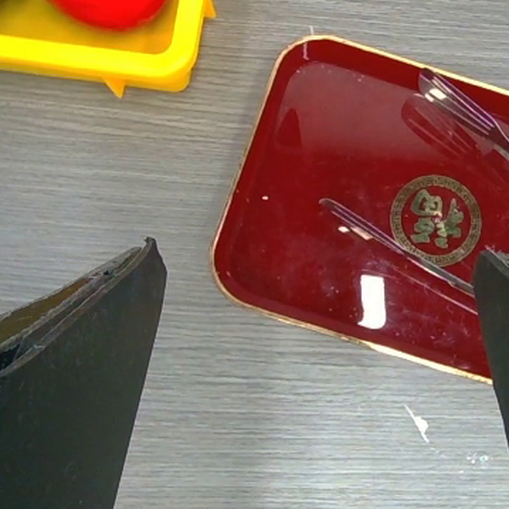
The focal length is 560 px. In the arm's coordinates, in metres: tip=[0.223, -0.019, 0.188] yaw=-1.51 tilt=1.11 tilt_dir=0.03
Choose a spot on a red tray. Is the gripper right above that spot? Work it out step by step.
Red tray: at (348, 132)
Going straight down, the gripper lands at: (310, 298)
Gap right in the picture ≈ 0.023 m
Gap up in the picture ≈ 0.100 m
Picture right, in the arm's axes = (cos(yaw), sin(yaw)) = (cos(-1.51), sin(-1.51)) = (0.061, -0.998)
Picture up, in the arm's axes = (-sin(yaw), cos(yaw)) = (0.998, 0.061)
Move = gap right × picture right + gap up × picture up = 0.023 × (0.061, -0.998) + 0.100 × (0.998, 0.061) = (0.101, -0.017) m
New position = tip + move = (0.223, -0.019) + (0.101, -0.017) = (0.324, -0.036) m
Distance to move = √(0.101² + (-0.017)²) = 0.102 m
Lined up (within 0.02 m)? 0.102 ≥ 0.02, so no
